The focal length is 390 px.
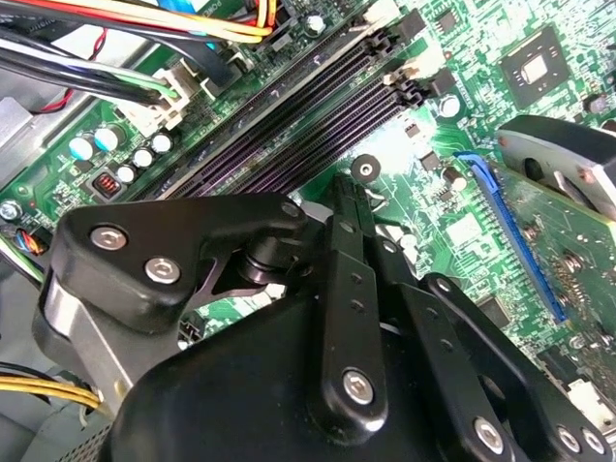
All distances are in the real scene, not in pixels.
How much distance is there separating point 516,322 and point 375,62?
15.1 centimetres

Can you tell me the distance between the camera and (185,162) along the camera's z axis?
0.137m

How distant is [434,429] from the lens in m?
0.069

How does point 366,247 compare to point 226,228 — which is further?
point 366,247

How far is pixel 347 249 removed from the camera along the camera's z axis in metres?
0.110

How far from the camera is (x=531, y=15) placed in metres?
0.133

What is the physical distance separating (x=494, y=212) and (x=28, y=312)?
0.220 metres

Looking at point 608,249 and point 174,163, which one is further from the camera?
point 174,163

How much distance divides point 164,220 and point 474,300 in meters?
0.158

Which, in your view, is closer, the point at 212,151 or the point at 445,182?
the point at 212,151

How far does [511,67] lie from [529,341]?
143 millimetres

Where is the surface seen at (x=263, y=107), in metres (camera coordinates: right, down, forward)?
(-0.013, -0.036, 0.113)

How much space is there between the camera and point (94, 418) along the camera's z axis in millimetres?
174

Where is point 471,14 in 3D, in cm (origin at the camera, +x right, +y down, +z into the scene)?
(5.7, -7.5, 13.1)

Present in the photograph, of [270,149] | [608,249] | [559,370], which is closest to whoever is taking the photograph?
[608,249]

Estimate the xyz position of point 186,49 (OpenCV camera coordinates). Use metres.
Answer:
(-0.029, -0.043, 0.090)

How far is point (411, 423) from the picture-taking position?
6.9 cm

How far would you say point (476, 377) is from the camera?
8.0 cm

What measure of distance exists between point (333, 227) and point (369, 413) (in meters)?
0.065

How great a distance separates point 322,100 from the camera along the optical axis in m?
0.136

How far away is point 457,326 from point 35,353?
202mm

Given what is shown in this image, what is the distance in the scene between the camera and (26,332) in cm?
18.6

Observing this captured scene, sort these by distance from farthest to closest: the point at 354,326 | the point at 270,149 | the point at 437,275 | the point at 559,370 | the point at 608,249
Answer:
the point at 559,370 > the point at 270,149 > the point at 437,275 > the point at 608,249 > the point at 354,326
